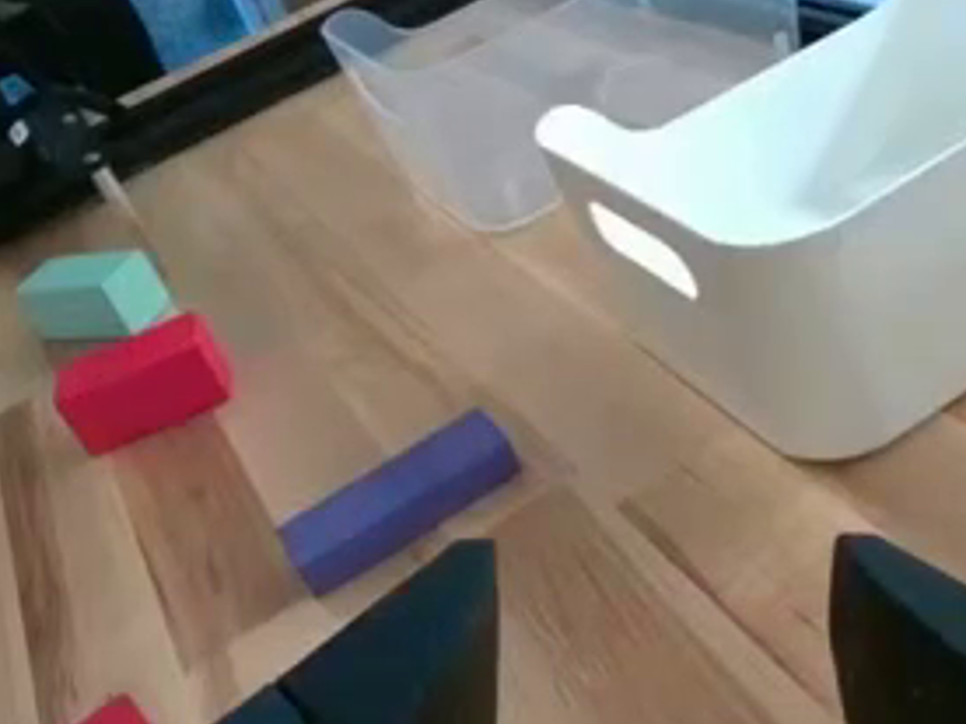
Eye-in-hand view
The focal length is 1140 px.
If the purple block at (428, 484) shifted slightly right in the frame, would the horizontal distance between the purple block at (428, 484) and the red block at (148, 379) shrink?
=> no
To separate the red block at (148, 379) from the purple block at (428, 484) by inserting the gripper between them, on which side of the red block at (148, 379) does it enter in the image, right or left?
=> right
Suppose the white bin at (873, 222) gets nudged to the right in the picture; would it end up more centred?
=> no
